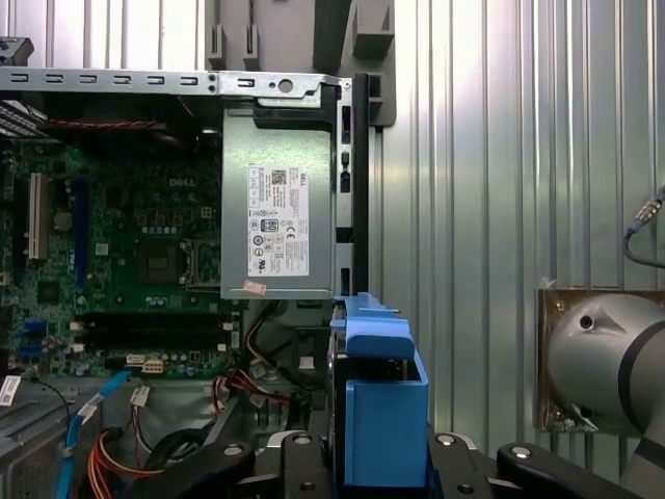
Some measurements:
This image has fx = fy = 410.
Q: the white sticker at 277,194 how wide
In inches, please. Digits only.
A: 1.6
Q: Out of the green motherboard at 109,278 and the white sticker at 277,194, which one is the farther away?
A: green motherboard
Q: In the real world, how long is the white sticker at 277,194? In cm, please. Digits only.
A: 7.7
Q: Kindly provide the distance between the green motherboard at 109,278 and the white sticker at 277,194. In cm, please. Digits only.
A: 24.1
